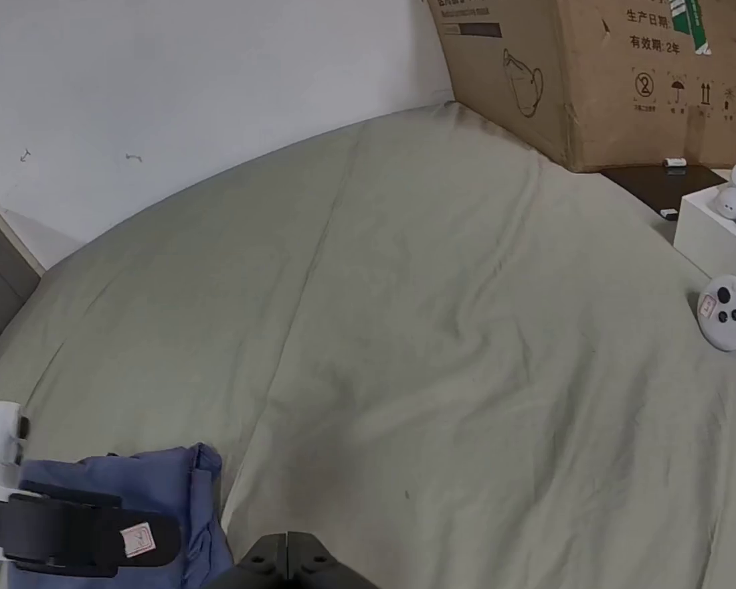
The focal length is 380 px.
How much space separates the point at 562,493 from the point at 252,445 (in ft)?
0.792

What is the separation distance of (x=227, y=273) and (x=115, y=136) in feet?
2.607

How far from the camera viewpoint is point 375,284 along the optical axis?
0.414 meters

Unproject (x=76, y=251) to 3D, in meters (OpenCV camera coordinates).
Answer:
(-0.969, -0.200, 1.041)

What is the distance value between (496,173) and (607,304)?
313mm

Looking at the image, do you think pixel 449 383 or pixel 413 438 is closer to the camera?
pixel 413 438

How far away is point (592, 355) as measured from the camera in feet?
0.936

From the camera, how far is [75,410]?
1.249ft

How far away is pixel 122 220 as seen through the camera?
106.8cm

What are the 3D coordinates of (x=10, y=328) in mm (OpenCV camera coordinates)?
(-1025, 38, 766)

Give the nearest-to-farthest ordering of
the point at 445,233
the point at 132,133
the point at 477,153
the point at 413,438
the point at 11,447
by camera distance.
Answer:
the point at 11,447
the point at 413,438
the point at 445,233
the point at 477,153
the point at 132,133

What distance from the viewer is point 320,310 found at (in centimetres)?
40.1

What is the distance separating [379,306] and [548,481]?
22.9 centimetres

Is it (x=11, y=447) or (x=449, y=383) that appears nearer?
(x=11, y=447)

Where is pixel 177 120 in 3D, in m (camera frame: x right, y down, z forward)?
(-0.502, -0.525, 0.938)

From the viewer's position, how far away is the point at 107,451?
313 mm

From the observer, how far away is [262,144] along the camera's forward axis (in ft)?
3.380

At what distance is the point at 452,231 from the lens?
0.463 meters

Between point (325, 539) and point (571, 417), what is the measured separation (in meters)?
0.197

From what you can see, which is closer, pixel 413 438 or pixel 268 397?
pixel 413 438

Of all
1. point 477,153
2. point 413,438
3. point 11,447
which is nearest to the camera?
point 11,447

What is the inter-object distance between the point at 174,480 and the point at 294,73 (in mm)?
1020

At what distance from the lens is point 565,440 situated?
0.236 meters
